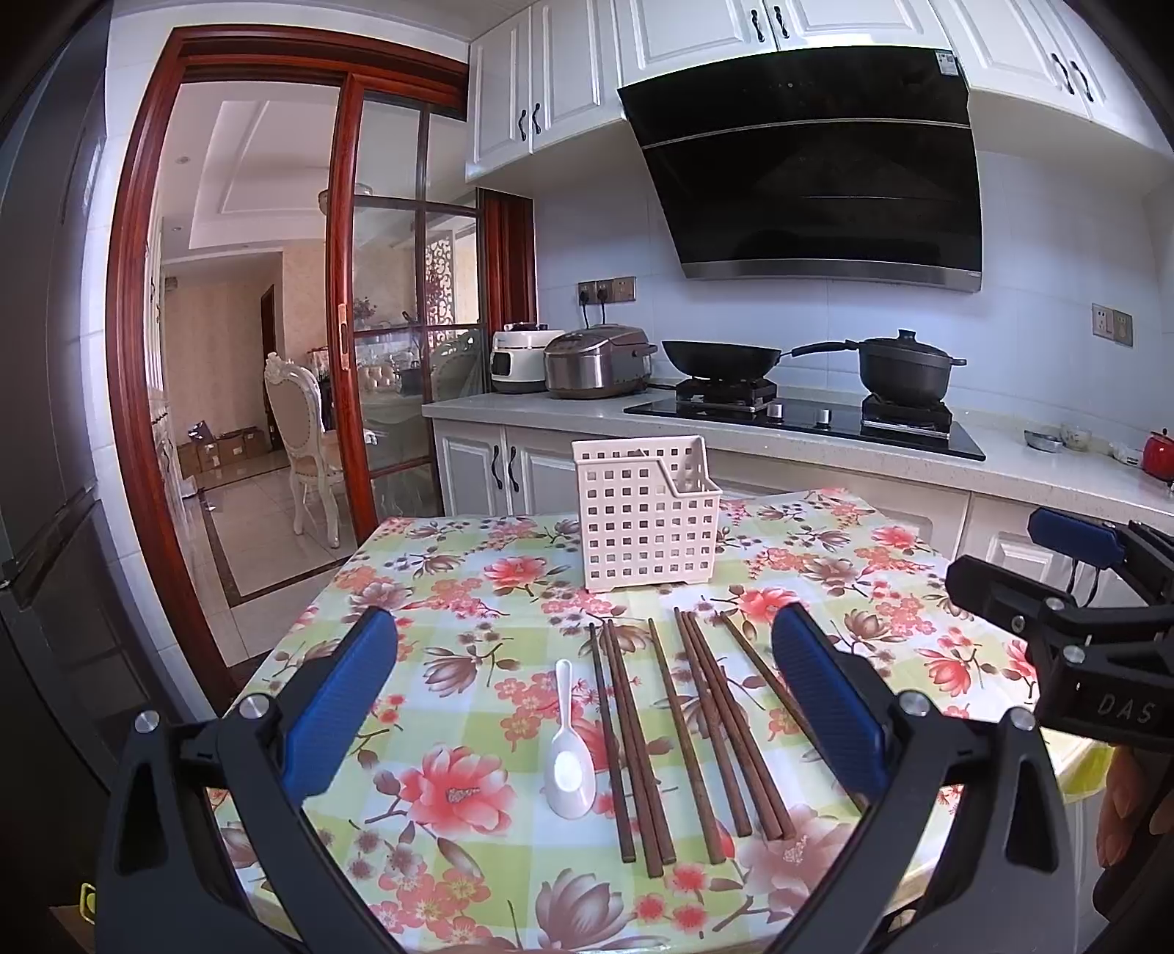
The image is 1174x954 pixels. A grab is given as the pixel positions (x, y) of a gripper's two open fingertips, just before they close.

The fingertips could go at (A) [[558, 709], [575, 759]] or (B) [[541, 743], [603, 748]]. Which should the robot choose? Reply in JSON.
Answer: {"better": "B", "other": "too_narrow"}

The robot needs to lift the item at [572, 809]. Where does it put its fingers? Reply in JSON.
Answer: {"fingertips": [[519, 745], [621, 744]]}

